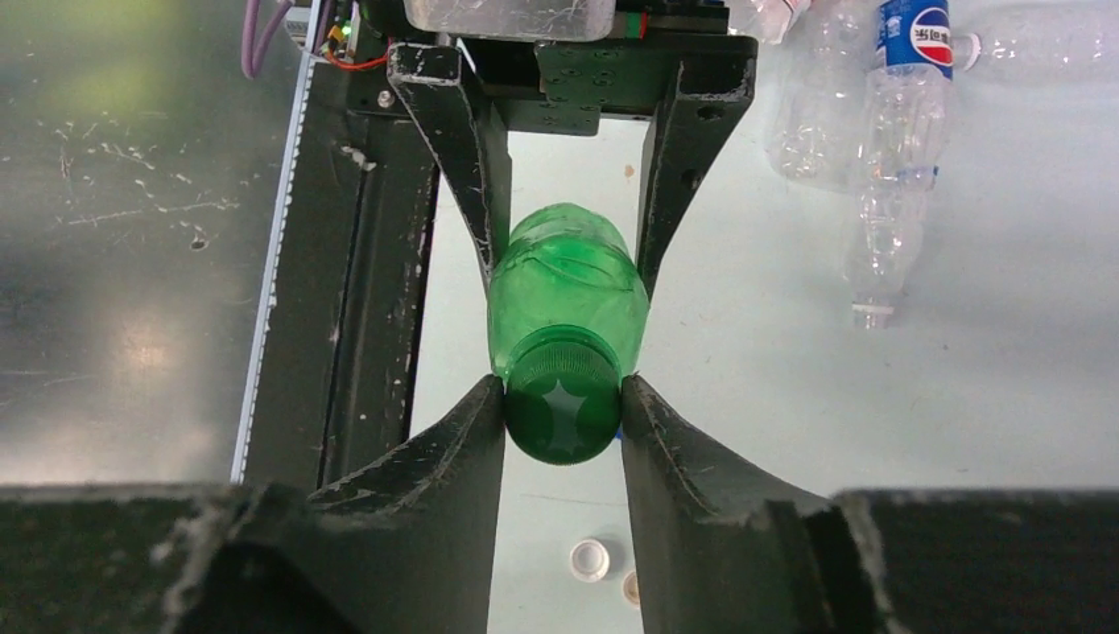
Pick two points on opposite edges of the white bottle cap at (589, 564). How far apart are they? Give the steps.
Physical size ≈ 3.2 cm
Opposite edges: (589, 539), (589, 581)
Size in pixels = 581 - 539 = 42 px
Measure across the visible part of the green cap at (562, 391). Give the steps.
Physical size ≈ 3.3 cm
Opposite edges: (562, 333), (562, 464)
Size in pixels = 464 - 333 = 131 px
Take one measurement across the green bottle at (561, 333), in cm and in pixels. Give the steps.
Physical size ≈ 5.0 cm
Opposite edges: (488, 316), (637, 351)
Size in pixels = sqrt((637 - 488)^2 + (351 - 316)^2) = 153 px
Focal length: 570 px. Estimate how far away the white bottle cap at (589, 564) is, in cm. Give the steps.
Depth = focal length * physical size / size in pixels = 570 * 3.2 / 42 = 43.4 cm
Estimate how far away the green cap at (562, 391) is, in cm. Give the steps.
Depth = focal length * physical size / size in pixels = 570 * 3.3 / 131 = 14.4 cm
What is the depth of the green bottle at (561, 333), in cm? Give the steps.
Depth = focal length * physical size / size in pixels = 570 * 5.0 / 153 = 18.6 cm
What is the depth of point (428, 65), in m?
0.157
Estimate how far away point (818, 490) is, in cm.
47.0
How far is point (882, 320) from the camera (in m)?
0.474
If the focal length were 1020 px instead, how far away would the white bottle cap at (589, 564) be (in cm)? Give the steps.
Depth = focal length * physical size / size in pixels = 1020 * 3.2 / 42 = 77.7 cm
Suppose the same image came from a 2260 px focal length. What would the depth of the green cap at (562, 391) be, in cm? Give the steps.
Depth = focal length * physical size / size in pixels = 2260 * 3.3 / 131 = 56.9 cm
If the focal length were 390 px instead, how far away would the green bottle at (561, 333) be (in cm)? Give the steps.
Depth = focal length * physical size / size in pixels = 390 * 5.0 / 153 = 12.7 cm
